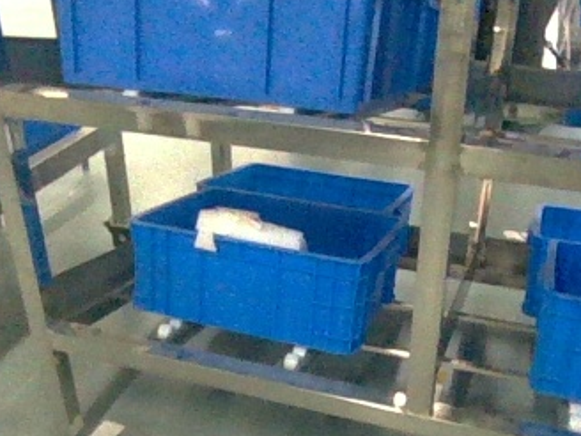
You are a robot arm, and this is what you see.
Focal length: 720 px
Operator: From where this photo was taken, how far away is the point at (220,337) in metres? Round it.
Robot: 1.3
Operator: Estimate how far from the lens the point at (154,279) is. Report lengths in metres. Round it.
Robot: 1.3
Operator: dist the point at (286,128) to the point at (154,279) in metres? Round it.
Robot: 0.5
